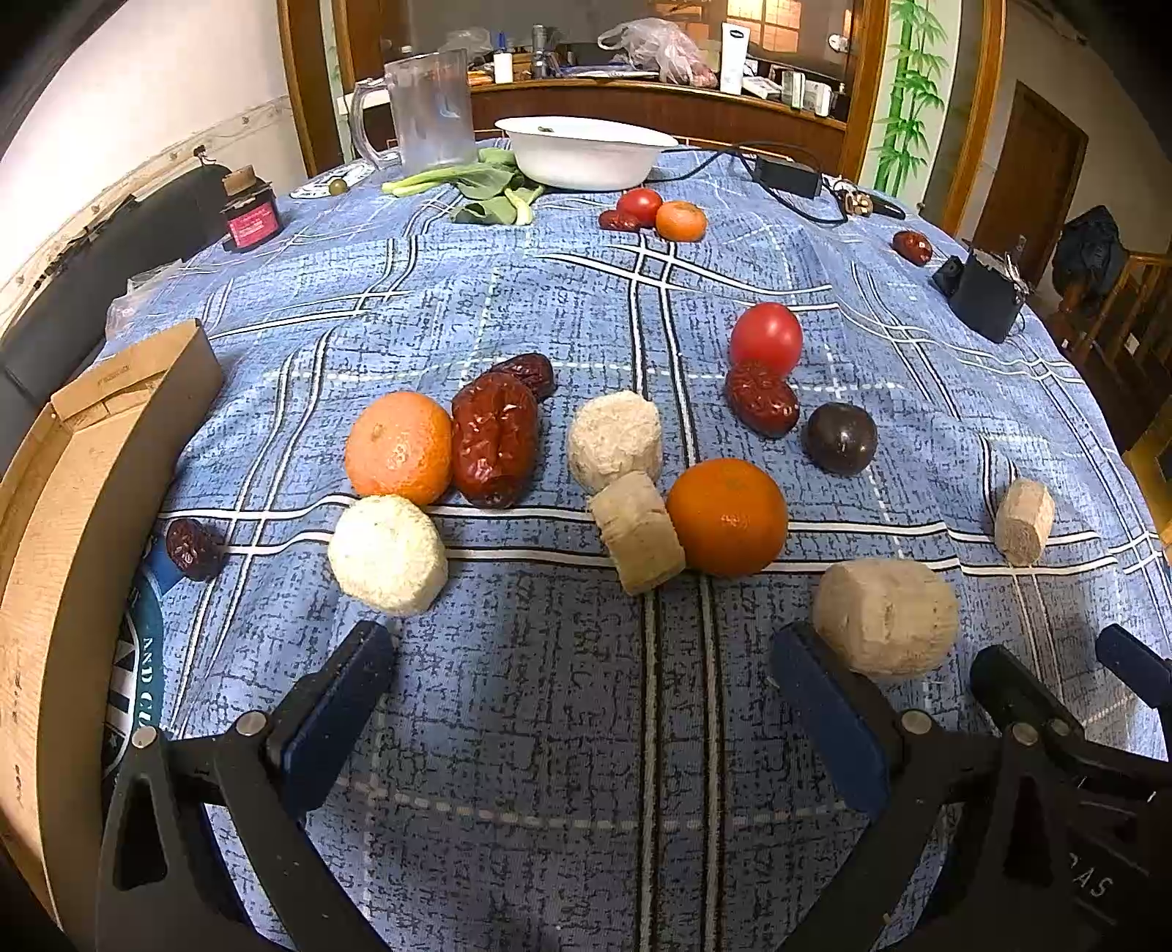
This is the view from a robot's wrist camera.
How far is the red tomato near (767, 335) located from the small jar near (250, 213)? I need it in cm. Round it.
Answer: It's about 47cm.
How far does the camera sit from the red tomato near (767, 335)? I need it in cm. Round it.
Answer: Around 15cm.
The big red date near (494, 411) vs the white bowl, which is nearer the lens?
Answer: The big red date is closest.
